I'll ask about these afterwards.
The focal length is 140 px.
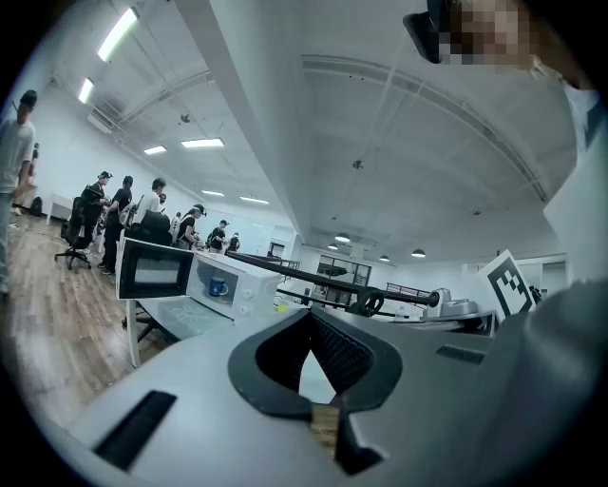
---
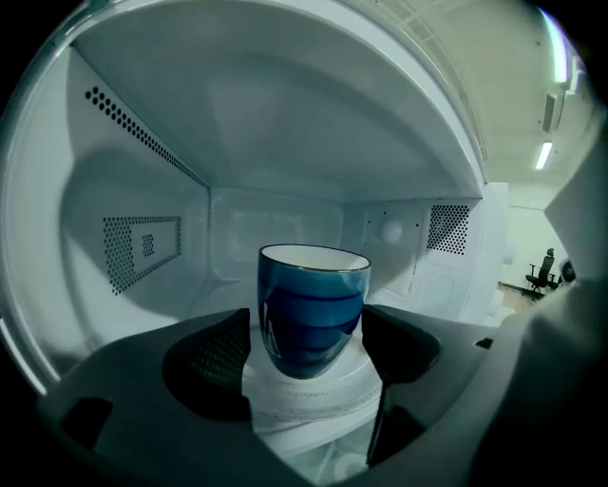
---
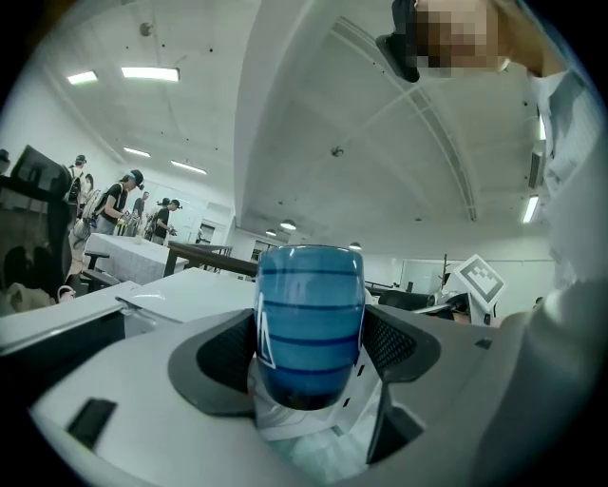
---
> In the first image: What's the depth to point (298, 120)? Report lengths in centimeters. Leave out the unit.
175
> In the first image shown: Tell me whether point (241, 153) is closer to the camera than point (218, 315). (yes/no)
No
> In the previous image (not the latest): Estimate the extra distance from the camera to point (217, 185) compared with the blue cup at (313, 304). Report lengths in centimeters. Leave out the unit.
14
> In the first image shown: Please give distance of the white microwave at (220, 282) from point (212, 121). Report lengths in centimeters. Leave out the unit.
354
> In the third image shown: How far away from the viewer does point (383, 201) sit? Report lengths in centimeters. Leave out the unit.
359
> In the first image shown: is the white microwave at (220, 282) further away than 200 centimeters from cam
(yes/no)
No
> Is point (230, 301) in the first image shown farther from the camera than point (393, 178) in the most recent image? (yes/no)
No
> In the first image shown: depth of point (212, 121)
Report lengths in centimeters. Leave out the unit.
224
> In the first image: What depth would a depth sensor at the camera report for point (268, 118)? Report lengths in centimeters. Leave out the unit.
114
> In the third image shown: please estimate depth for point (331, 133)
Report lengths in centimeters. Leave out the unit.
228
